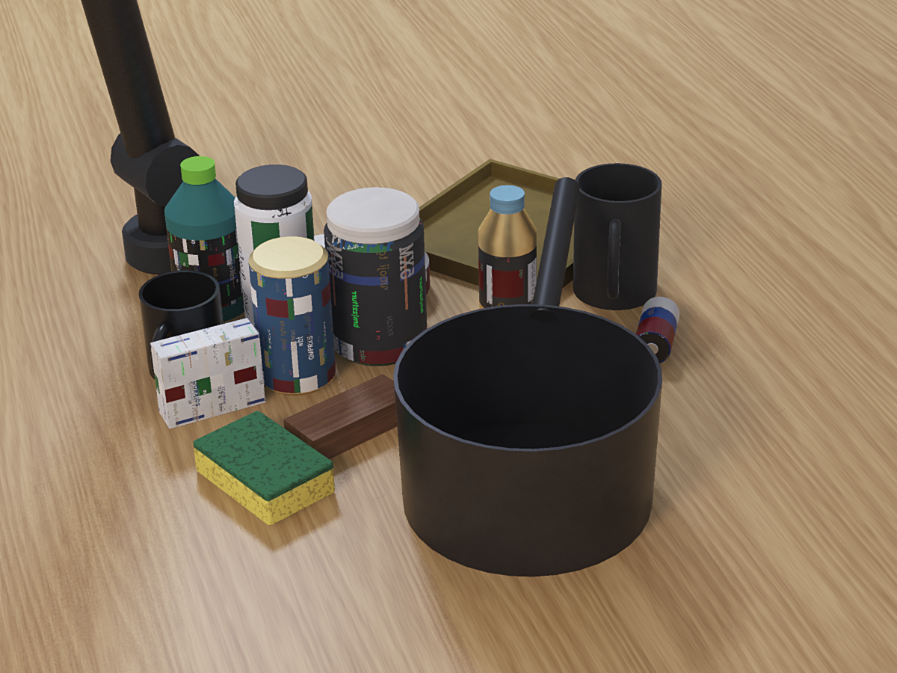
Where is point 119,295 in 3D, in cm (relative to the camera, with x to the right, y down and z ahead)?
(-30.7, -3.8, 167.0)

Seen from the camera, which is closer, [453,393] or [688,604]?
[688,604]

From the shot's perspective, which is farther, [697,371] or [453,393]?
[697,371]

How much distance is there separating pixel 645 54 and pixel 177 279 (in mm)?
790

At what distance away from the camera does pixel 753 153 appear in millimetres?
1894

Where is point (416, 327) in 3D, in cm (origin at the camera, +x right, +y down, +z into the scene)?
(-2.8, -0.8, 155.0)

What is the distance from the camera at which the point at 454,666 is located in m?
1.232

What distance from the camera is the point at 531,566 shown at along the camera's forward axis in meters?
1.306

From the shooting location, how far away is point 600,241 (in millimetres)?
1596

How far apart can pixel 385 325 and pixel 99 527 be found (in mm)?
308

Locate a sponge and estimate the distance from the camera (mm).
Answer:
(264, 466), 1384 mm

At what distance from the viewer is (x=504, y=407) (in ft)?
4.795

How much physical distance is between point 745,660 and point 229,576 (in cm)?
37.9

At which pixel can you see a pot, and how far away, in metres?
(529, 404), 1.461 metres

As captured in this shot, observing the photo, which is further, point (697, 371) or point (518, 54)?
point (518, 54)

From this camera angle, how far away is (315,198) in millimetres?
1828

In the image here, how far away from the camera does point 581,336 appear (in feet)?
4.645

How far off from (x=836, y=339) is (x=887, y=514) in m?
0.251

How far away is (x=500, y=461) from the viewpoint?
4.122 feet
